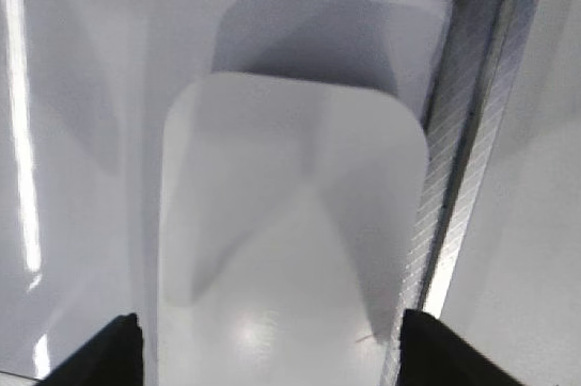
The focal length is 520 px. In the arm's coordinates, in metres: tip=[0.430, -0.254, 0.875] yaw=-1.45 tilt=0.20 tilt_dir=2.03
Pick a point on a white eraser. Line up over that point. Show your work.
White eraser: pixel (292, 267)
Where the gripper would land: (276, 309)
Offset right in the picture ≈ 0.003 m
Offset up in the picture ≈ 0.012 m
Picture right, in the arm's axes = (cos(yaw), sin(yaw)) = (cos(-1.45), sin(-1.45)) = (0.121, -0.993)
Picture up, in the arm's axes = (-sin(yaw), cos(yaw)) = (0.993, 0.121)
Move = offset right × picture right + offset up × picture up = 0.003 × (0.121, -0.993) + 0.012 × (0.993, 0.121) = (0.012, -0.002) m
Target = tip + move = (0.430, -0.254) + (0.012, -0.002) = (0.442, -0.256) m
Distance to move = √(0.012² + (-0.002)²) = 0.012 m
Lined up already (within 0.02 m)? 0.012 < 0.02, so yes
